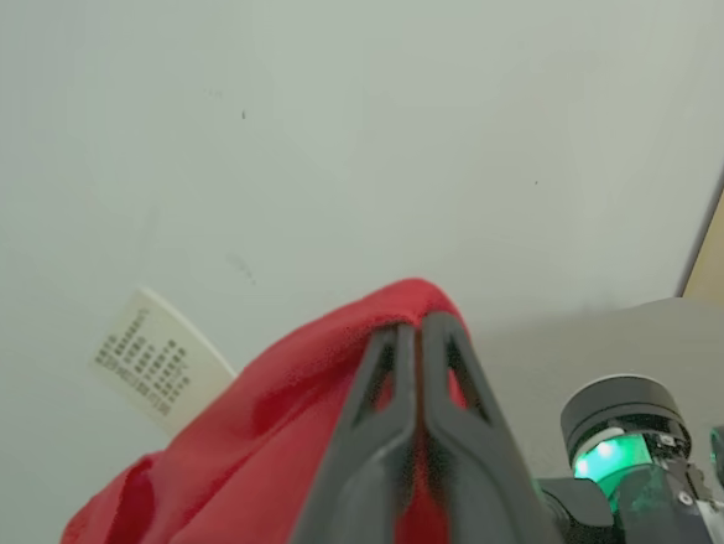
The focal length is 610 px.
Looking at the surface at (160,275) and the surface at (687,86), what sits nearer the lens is the surface at (160,275).
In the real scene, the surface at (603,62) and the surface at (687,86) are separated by 36.3 cm, point to point.
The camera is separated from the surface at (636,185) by 124.3 cm.
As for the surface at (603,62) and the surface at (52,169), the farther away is the surface at (603,62).
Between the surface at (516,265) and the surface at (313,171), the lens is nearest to the surface at (313,171).
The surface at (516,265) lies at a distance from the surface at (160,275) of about 63.7 cm.
